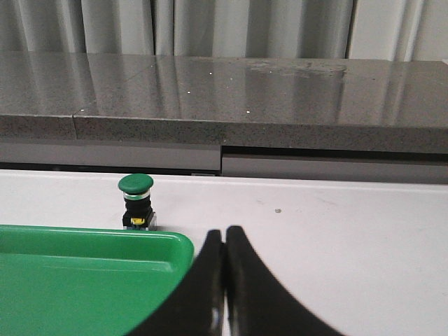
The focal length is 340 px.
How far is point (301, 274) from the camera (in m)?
0.365
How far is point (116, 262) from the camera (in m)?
0.375
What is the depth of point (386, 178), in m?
0.547
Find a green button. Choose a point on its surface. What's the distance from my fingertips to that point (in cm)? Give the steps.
Where the fingertips would meet: pixel (230, 254), depth ≈ 11.7 cm
Green button: pixel (134, 183), depth ≈ 38.1 cm
Ahead = object depth - fingertip depth = 38.1 - 11.7 = 26.4 cm
Right of the fingertips ≈ -9.9 cm
Down from the fingertips ≈ -0.6 cm
Distance = √(ahead² + right² + down²) = √(26.4² + (-9.9)² + (-0.6)²) = 28.2 cm
